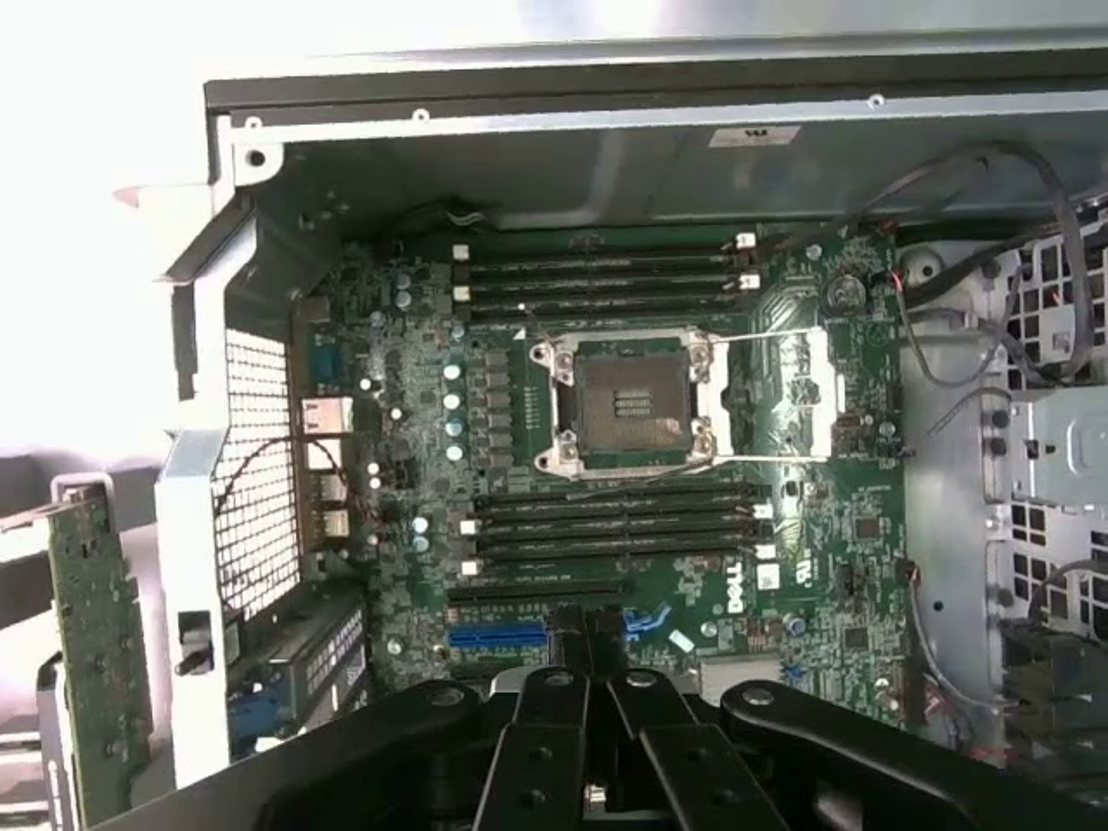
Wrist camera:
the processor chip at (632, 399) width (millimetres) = 58
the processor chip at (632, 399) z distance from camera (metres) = 0.35
